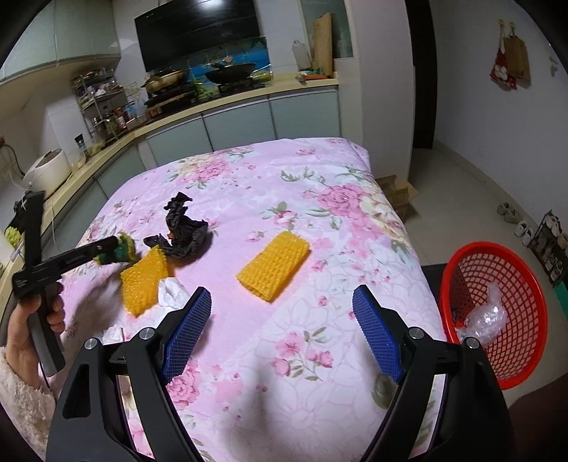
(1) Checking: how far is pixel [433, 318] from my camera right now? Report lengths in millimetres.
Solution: 156 mm
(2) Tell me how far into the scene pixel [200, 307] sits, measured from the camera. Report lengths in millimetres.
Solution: 100 mm
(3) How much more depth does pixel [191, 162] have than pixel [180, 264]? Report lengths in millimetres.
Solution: 235 mm
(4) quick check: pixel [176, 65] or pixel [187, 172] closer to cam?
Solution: pixel [187, 172]
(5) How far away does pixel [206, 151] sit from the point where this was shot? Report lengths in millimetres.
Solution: 1129 mm
